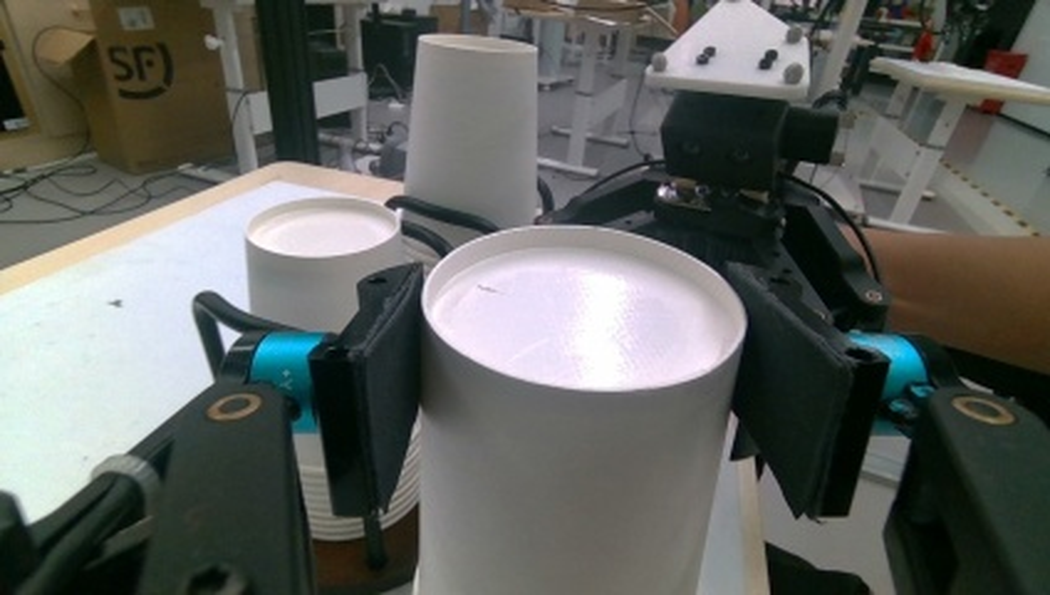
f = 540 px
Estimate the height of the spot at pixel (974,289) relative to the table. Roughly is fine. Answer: Measured up from the table, the spot at pixel (974,289) is at 11 cm.
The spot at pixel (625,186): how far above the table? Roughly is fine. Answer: Measured up from the table, the spot at pixel (625,186) is at 16 cm.
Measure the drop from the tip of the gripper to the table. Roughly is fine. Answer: To bring its tips level with the table, the hand must descend 16 cm.
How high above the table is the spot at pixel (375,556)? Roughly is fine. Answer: Measured up from the table, the spot at pixel (375,556) is at 2 cm.
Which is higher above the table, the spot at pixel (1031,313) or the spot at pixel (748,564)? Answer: The one that's higher is the spot at pixel (1031,313).
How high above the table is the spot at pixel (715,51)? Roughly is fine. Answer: Relative to the table, the height of the spot at pixel (715,51) is 21 cm.
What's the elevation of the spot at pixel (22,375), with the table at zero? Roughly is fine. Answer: Relative to the table, the height of the spot at pixel (22,375) is 0 cm.
